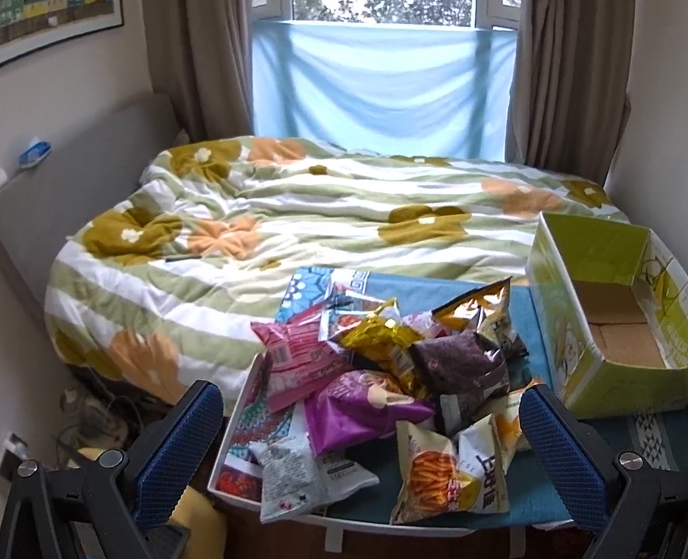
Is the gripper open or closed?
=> It is open.
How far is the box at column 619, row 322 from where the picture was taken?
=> 448mm
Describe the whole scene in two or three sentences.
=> A pile of colourful snack bags sits on a blue patterned cloth in front of a bed, with an open green and white box to the right. The bed has a striped, flowered cover, and behind it is a window partly covered by a light blue cloth between brown curtains. Two dark gripper fingers with blue pads reach in from the lower left and lower right.
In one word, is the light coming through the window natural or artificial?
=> Natural
